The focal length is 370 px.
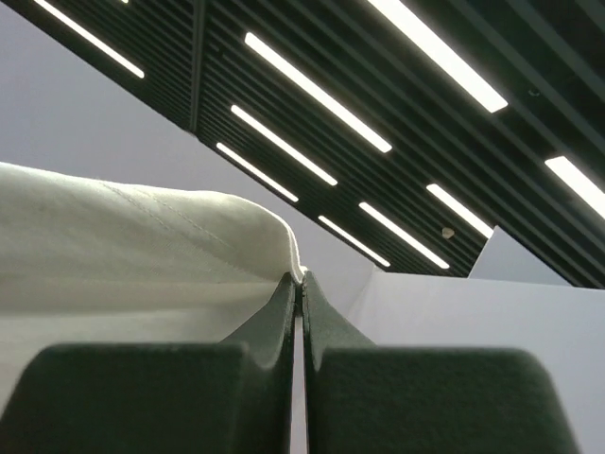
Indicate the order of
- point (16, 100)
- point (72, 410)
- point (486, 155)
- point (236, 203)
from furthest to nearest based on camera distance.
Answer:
1. point (486, 155)
2. point (16, 100)
3. point (236, 203)
4. point (72, 410)

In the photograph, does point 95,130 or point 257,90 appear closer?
point 95,130

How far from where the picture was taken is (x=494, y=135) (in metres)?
3.018

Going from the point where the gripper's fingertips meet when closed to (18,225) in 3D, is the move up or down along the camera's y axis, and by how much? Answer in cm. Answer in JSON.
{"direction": "up", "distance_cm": 2.1}

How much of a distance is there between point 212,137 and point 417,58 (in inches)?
82.71

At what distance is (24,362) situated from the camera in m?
0.166

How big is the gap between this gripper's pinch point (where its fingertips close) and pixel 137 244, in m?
0.073

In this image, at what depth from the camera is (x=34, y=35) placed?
781 mm

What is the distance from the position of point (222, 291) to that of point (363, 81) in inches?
119.13

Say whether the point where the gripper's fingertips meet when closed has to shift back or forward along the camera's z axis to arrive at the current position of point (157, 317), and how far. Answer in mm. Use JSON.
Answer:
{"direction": "forward", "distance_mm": 22}

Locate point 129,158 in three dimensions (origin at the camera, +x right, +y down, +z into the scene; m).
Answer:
(-0.407, -0.171, 0.865)

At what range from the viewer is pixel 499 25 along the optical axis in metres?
2.457

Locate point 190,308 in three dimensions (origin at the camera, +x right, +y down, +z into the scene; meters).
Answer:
(-0.052, 0.036, 0.172)

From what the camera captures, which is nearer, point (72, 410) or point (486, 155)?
point (72, 410)

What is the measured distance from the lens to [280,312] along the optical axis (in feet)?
0.324

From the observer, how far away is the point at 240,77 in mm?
3068

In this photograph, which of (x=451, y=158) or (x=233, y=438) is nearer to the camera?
(x=233, y=438)

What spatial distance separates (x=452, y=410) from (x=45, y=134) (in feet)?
3.149

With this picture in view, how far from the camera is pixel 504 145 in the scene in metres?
3.054

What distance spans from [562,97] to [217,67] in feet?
8.644

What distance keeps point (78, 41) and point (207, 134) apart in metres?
1.356

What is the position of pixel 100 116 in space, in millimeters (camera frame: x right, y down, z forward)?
(-461, -261, 839)

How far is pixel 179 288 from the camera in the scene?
0.172m

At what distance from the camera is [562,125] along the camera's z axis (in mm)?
2851

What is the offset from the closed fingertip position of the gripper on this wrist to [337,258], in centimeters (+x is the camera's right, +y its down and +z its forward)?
(10.4, 6.3, 96.7)

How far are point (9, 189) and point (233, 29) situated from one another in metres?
3.058

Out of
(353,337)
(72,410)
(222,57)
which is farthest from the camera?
(222,57)
